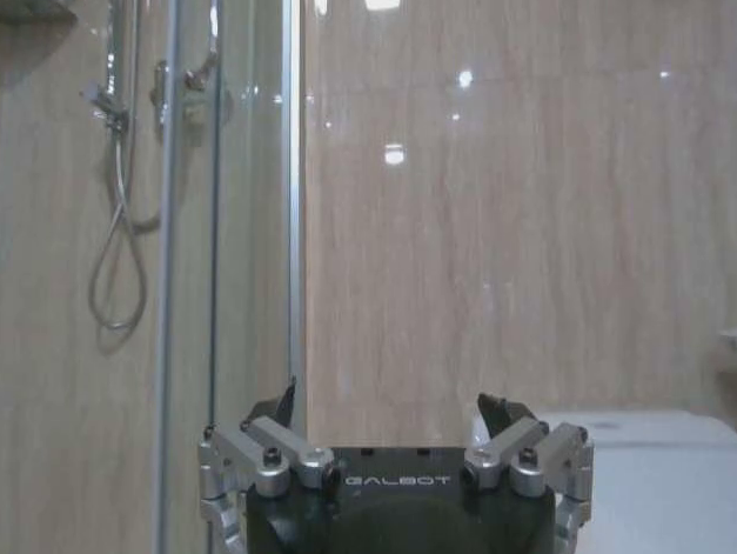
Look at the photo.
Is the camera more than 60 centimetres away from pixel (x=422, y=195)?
Yes
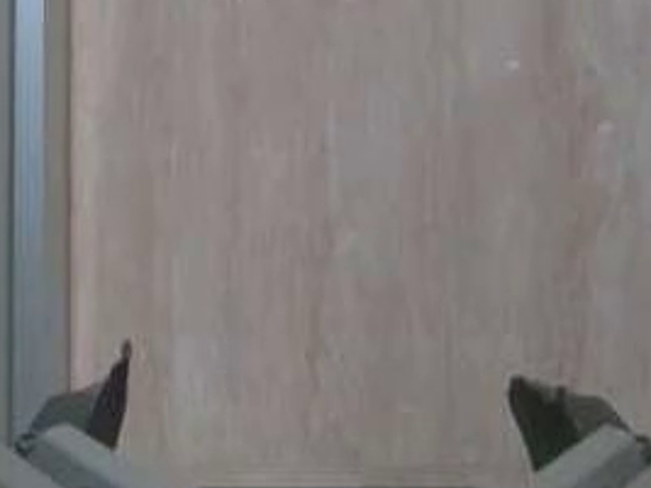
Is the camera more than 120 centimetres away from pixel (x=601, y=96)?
No
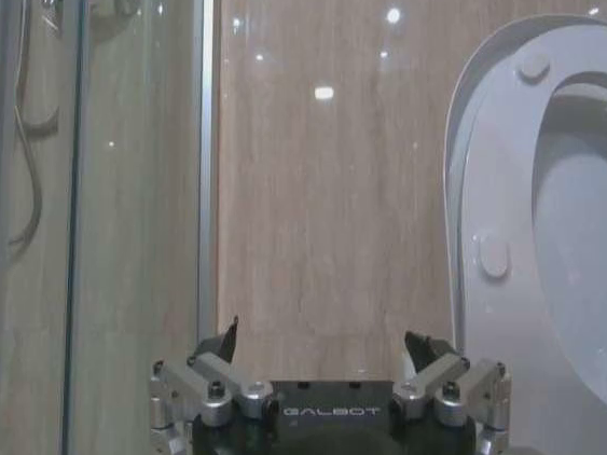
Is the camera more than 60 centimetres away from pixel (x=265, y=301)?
Yes
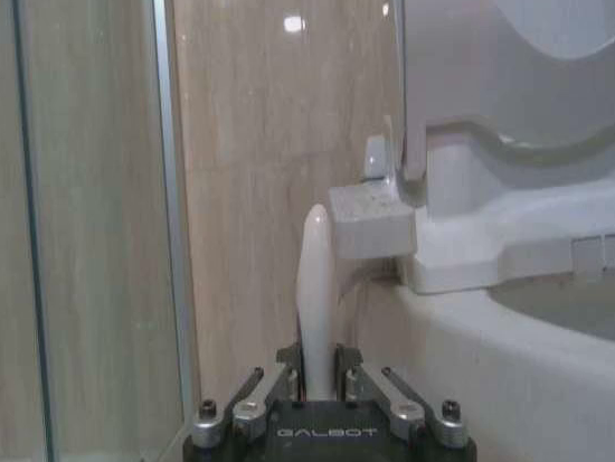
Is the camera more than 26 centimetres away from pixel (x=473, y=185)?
Yes
